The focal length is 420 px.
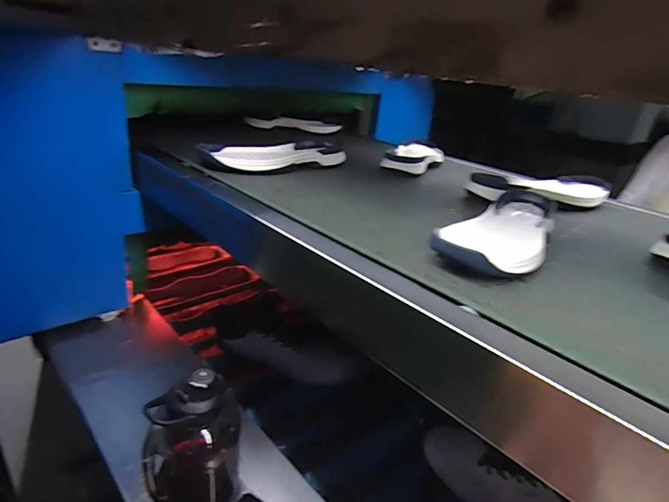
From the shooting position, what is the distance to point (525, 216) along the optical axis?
68.1cm

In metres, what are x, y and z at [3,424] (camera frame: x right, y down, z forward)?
(-0.804, 0.422, 1.023)

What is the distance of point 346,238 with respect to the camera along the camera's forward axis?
23.37 inches

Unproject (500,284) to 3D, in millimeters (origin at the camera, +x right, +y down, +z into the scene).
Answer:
(202, 40, 510)

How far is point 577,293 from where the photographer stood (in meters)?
0.500

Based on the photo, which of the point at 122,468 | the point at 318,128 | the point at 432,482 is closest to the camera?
the point at 122,468

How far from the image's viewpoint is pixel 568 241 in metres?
0.680

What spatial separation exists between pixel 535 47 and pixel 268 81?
102.2 cm

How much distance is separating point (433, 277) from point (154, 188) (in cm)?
74.0

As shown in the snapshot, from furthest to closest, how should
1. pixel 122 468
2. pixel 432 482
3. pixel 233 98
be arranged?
pixel 233 98, pixel 432 482, pixel 122 468

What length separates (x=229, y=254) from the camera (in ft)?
5.340

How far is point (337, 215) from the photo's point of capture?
0.681 metres

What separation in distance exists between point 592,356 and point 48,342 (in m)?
1.066

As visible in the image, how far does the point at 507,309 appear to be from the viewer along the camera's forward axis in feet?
1.488

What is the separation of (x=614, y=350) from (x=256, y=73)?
3.191ft

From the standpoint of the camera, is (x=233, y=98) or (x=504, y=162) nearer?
(x=233, y=98)

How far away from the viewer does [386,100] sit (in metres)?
1.419

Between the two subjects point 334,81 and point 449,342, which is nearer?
point 449,342

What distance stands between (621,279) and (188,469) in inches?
27.44

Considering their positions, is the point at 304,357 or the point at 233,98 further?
the point at 233,98

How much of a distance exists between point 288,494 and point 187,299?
2.570 ft

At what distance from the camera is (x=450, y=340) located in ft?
2.682

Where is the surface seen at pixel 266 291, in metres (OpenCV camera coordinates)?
(-0.219, 0.131, 1.362)
